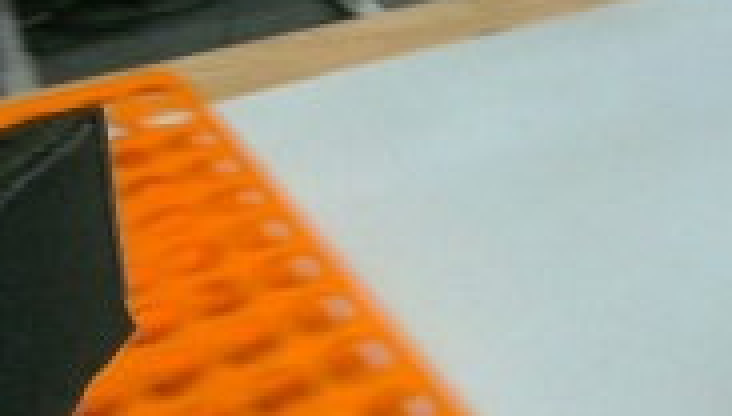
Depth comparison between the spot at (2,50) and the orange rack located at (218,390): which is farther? My answer is the spot at (2,50).
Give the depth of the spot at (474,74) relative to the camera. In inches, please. Roughly 19.4 inches.
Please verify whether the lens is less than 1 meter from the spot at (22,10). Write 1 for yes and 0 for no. 0
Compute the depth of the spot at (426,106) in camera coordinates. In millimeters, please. I'd estimate 466 millimeters.
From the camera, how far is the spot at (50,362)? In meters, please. The depth is 0.083 meters.
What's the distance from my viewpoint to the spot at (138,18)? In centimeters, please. 197.1 centimeters or so.
